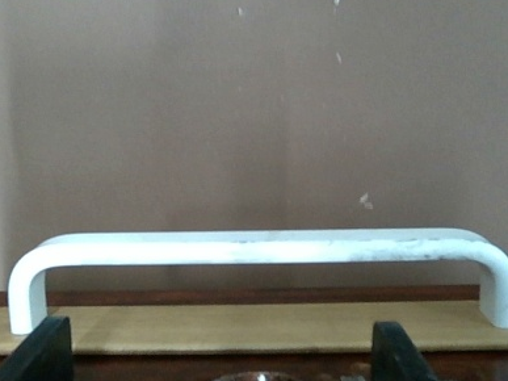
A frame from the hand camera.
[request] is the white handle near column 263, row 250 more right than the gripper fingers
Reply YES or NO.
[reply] YES
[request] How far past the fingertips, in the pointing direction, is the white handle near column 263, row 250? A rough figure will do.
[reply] approximately 4 cm
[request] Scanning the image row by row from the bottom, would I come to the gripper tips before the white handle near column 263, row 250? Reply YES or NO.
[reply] YES
